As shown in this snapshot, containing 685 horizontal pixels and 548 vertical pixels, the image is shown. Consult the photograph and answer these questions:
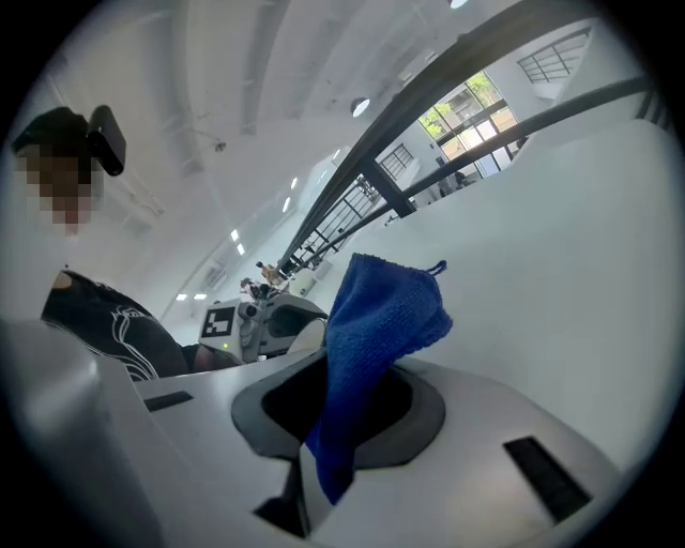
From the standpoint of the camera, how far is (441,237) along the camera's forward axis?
263mm

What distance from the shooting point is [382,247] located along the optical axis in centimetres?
43.7

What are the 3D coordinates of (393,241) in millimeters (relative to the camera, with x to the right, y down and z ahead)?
(133, -77, 410)

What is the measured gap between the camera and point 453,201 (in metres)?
0.296

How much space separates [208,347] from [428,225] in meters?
0.458

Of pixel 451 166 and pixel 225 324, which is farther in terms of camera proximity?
pixel 451 166

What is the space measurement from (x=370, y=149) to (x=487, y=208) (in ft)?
1.401

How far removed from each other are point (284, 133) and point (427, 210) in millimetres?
4792

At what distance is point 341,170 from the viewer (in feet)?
1.970

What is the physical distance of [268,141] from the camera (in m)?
3.095

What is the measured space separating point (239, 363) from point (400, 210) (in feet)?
2.132

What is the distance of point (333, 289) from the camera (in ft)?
1.685

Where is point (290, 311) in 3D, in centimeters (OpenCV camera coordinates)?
(-8.8, 7.0, 26.0)

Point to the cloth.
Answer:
(375, 333)

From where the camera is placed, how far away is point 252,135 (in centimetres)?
278.2

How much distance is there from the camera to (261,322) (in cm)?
23.4

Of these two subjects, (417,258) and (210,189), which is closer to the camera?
(417,258)

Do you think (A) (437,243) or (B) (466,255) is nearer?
(B) (466,255)
